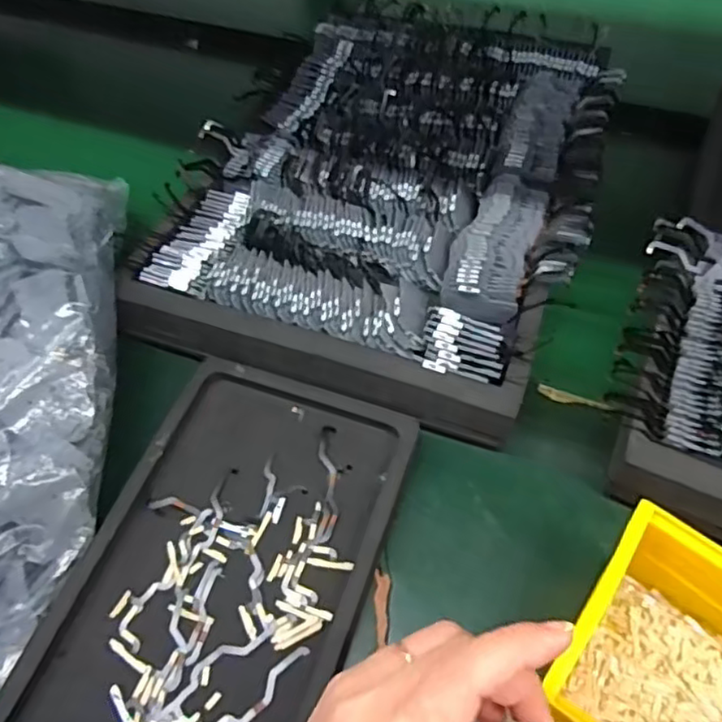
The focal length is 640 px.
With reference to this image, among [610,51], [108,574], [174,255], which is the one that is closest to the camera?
[108,574]

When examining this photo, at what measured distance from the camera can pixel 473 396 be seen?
0.384m

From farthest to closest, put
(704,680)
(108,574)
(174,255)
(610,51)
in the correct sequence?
(610,51), (174,255), (108,574), (704,680)

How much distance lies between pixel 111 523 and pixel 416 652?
8.88 inches

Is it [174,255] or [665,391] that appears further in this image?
[174,255]

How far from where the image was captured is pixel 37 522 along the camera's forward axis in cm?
36.8

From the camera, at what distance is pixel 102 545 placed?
1.252 feet

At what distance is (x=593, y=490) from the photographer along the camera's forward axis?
0.390 m

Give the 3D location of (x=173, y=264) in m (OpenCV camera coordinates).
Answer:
(-0.137, -0.071, 0.457)

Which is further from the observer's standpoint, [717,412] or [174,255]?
[174,255]

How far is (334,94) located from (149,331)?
0.291m

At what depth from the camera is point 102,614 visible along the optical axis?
36.6 centimetres

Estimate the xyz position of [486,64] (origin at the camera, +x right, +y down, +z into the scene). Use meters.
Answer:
(0.115, -0.275, 0.581)

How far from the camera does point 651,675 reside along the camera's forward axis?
0.338 meters

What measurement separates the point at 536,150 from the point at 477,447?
264 mm

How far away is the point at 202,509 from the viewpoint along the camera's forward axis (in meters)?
0.392

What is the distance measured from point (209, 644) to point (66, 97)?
2.338 ft

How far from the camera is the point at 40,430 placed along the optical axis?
37.6cm

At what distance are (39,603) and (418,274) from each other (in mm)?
317

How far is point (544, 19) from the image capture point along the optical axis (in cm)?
61.3

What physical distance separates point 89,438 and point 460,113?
1.308 ft

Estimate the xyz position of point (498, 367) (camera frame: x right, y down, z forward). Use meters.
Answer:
(0.085, 0.003, 0.403)

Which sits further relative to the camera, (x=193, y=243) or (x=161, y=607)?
(x=193, y=243)
